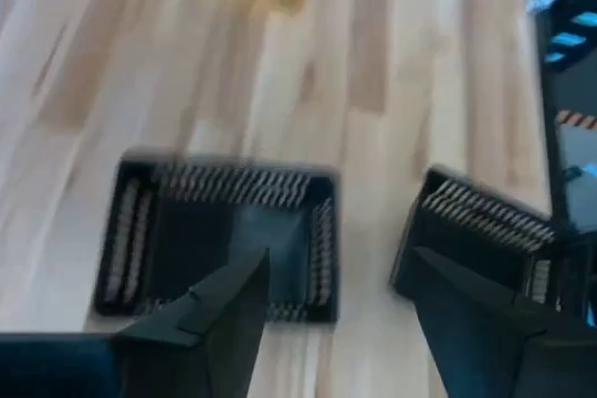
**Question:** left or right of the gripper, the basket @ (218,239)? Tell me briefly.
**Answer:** Left, judging by the image.

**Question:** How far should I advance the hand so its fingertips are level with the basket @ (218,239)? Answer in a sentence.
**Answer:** I'd say 168mm.

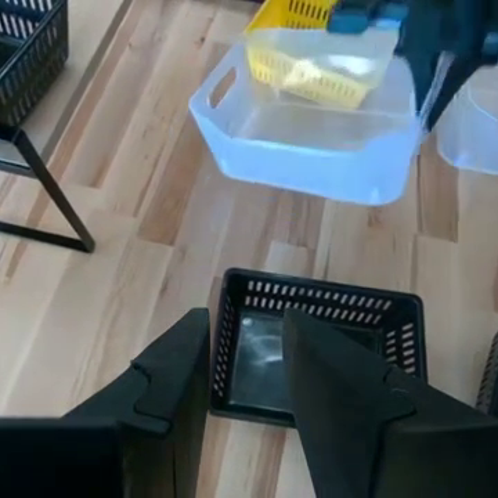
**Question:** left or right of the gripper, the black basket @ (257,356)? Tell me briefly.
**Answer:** Right, judging by the image.

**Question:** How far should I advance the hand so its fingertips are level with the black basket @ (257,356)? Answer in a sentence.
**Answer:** I'd say 229mm.

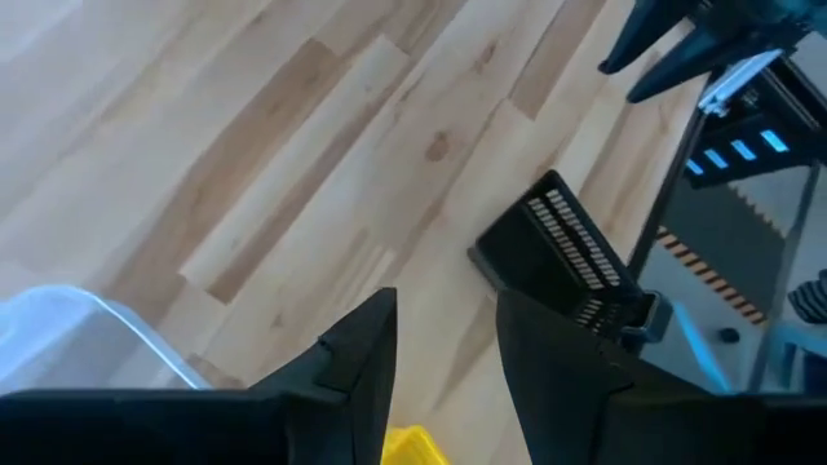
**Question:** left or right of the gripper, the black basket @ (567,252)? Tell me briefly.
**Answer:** Right, judging by the image.

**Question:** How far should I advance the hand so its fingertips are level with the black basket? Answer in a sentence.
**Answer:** I'd say 301mm.

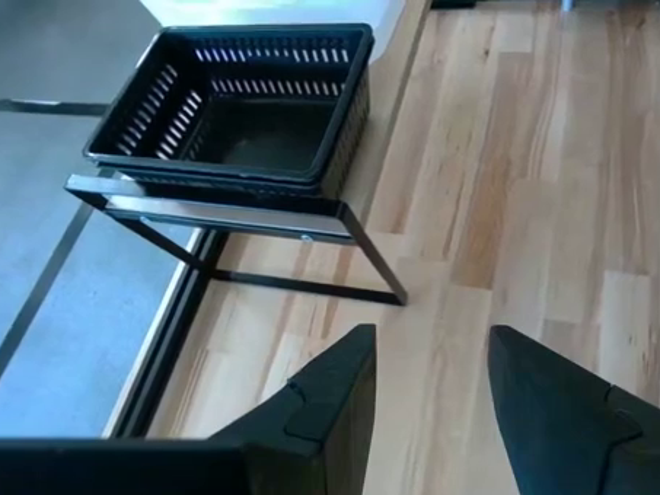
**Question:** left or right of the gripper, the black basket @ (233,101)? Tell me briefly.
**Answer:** Left, judging by the image.

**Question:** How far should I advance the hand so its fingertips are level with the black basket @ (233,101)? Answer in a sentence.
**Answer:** I'd say 272mm.

